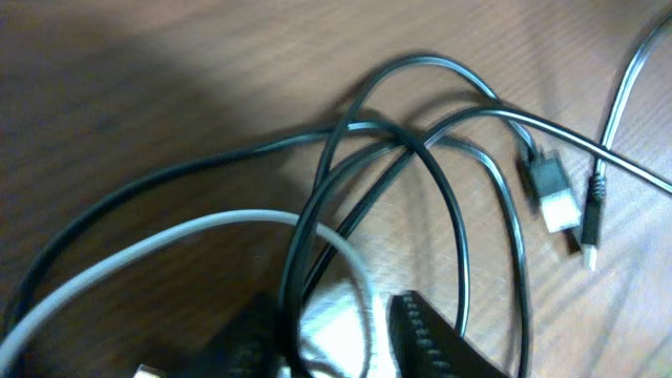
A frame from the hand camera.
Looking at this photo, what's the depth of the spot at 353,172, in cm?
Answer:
11.3 cm
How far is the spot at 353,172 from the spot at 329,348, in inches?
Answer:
2.3 in
